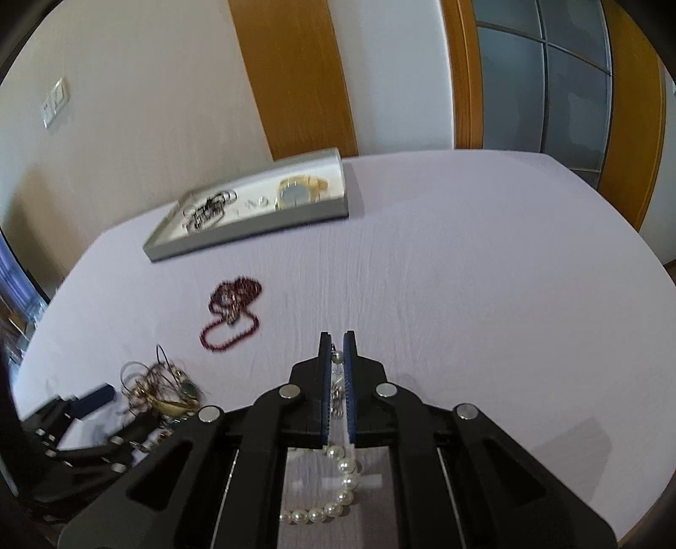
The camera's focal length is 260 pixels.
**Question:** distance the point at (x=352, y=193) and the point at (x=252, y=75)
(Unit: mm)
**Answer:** About 295 mm.

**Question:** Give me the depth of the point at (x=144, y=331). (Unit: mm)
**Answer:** About 216 mm.

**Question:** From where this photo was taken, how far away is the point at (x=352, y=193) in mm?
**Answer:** About 331 mm.

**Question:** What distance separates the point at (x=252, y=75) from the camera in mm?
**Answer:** About 336 mm.

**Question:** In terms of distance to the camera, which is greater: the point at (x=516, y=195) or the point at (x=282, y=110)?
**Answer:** The point at (x=282, y=110).

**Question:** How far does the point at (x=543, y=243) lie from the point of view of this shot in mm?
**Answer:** About 205 mm.

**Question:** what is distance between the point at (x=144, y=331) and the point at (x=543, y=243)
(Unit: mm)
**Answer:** About 428 mm.

